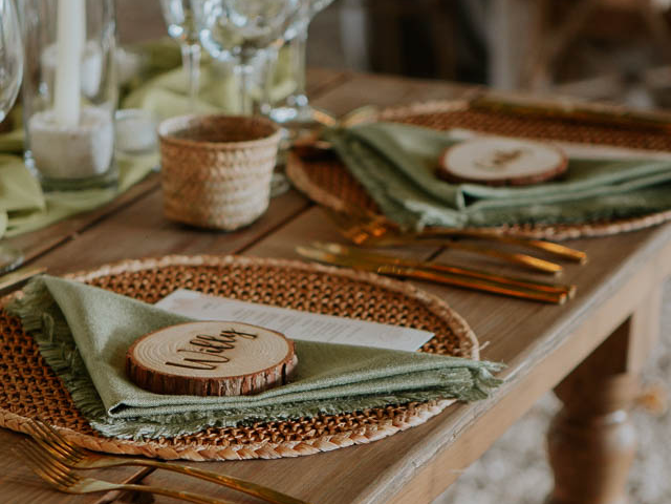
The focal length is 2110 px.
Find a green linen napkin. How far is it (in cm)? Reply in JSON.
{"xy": [141, 414], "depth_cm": 133.0}
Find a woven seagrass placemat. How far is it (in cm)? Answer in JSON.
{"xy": [298, 286], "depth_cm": 156.2}
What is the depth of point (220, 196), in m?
1.665
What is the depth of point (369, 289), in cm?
155.3
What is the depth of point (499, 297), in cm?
154.4
